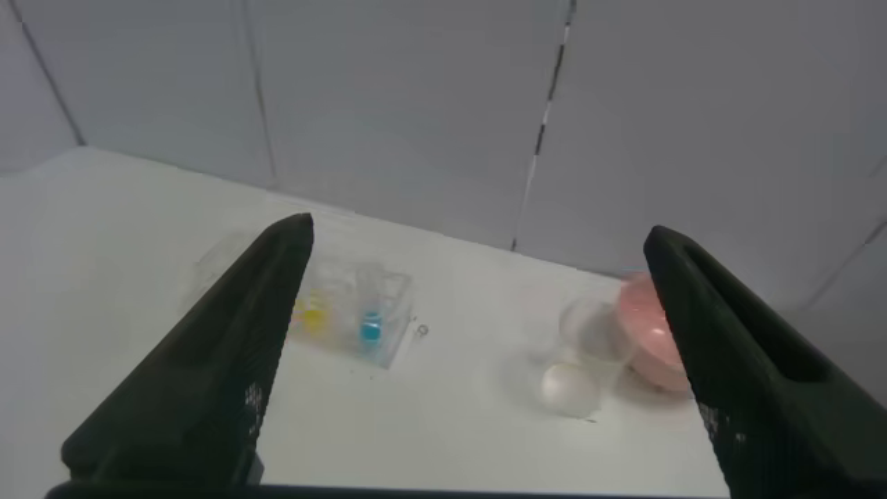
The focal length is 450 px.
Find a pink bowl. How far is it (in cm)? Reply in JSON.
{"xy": [657, 365], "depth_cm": 46.7}
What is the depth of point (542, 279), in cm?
64.3
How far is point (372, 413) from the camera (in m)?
0.469
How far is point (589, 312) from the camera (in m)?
0.603
